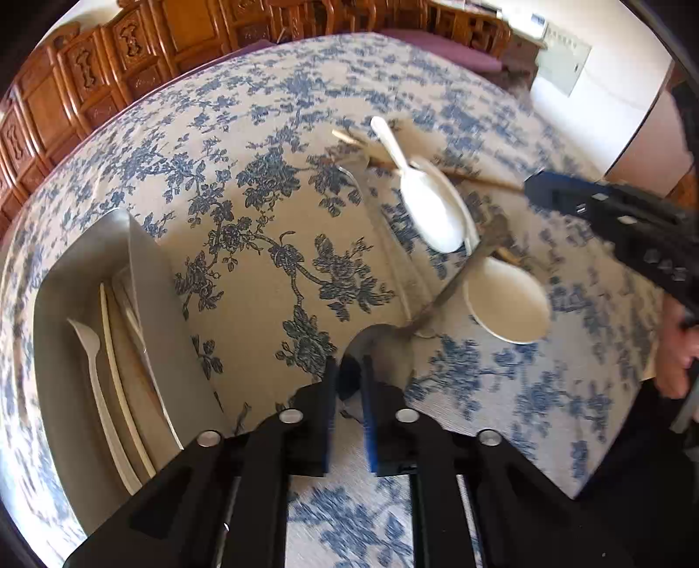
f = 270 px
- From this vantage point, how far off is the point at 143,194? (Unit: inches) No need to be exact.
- In camera coordinates, the point at 143,194 has a depth of 8in.
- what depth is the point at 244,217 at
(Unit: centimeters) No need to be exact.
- The range from the camera to the point at 244,217 is 18cm.
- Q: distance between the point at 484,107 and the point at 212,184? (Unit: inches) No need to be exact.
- The segment joining the point at 484,107 and the point at 212,184 has a length of 14in.
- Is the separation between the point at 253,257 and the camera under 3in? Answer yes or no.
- No
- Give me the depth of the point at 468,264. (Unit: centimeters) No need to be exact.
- The point at 468,264 sits 16cm from the camera.
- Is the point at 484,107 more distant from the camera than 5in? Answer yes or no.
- Yes
